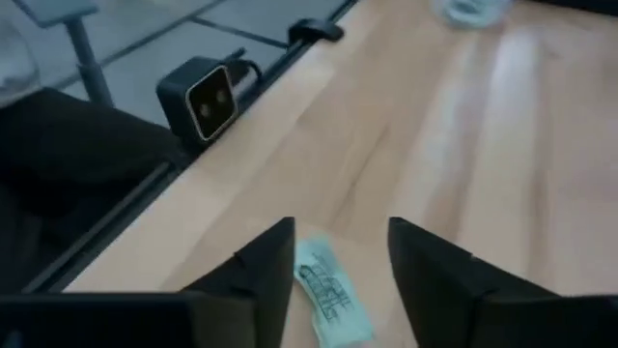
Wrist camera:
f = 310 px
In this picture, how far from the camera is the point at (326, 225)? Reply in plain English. Approximately 19.0 centimeters.
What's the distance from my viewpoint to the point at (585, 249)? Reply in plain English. Roughly 18.4 centimeters.
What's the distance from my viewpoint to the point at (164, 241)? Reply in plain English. Close to 18.0 centimeters.
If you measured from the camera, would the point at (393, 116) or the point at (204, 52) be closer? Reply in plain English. The point at (393, 116), by the look of it.
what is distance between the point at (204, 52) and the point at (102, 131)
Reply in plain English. Looks like 158.7 centimeters.
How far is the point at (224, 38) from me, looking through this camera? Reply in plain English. I'd estimate 199.7 centimeters.
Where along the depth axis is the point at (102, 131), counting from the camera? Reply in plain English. 49.0 centimeters, roughly.
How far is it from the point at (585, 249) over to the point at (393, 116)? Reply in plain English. Approximately 15.3 centimeters.
